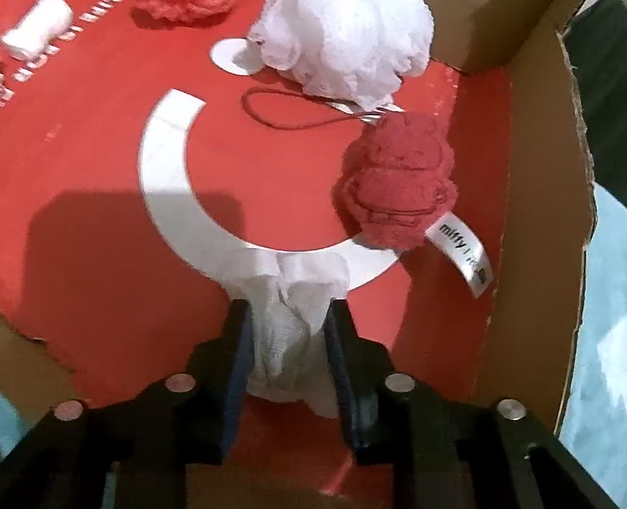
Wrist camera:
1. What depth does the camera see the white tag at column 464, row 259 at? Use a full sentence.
The depth of the white tag at column 464, row 259 is 127 mm.
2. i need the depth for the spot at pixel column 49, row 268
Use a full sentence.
The photo places the spot at pixel column 49, row 268 at a depth of 122 mm.
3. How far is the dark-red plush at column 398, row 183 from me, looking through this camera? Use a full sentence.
The dark-red plush at column 398, row 183 has a depth from the camera of 138 mm.
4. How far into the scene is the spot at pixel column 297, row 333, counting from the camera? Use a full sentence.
The spot at pixel column 297, row 333 has a depth from the camera of 121 mm.
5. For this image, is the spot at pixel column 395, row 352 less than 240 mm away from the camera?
yes
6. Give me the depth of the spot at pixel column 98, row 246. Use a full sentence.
Relative to the camera, the spot at pixel column 98, row 246 sits at a depth of 131 mm.
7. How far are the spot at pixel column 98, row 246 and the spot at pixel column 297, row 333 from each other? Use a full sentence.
The spot at pixel column 98, row 246 and the spot at pixel column 297, row 333 are 85 mm apart.
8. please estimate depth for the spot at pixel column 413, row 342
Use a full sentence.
In camera coordinates, the spot at pixel column 413, row 342 has a depth of 144 mm.
